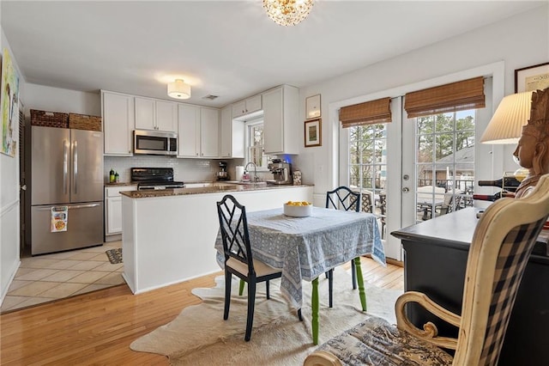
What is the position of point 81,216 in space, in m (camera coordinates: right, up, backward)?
(-2.76, -0.47, -3.96)

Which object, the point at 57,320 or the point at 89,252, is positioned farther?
the point at 89,252

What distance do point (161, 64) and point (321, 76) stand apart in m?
2.03

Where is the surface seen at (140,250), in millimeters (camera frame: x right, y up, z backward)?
(-1248, -626, -2582)

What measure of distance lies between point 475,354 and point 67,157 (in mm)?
4690

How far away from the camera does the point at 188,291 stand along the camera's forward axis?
103 inches

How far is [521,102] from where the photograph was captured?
1489 mm

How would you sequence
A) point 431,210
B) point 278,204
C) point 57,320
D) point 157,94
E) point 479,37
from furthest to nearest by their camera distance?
point 157,94
point 278,204
point 431,210
point 479,37
point 57,320

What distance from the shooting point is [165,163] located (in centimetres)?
542

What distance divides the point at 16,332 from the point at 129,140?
3272 millimetres

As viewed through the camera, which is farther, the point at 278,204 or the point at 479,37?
the point at 278,204

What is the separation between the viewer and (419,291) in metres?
1.05

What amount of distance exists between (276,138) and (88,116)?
9.09ft

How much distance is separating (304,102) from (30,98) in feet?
13.4

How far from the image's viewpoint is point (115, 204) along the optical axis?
14.3 feet

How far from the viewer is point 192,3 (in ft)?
7.05

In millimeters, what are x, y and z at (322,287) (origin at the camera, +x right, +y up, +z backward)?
(463, -995, -2652)

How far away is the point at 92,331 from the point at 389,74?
12.1 ft

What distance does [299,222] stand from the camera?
198cm

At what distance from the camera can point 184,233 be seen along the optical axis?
9.35ft

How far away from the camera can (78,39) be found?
2699 millimetres

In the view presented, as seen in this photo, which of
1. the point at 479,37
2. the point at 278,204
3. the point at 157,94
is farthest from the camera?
the point at 157,94

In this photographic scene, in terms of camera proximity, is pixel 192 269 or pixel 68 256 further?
pixel 68 256
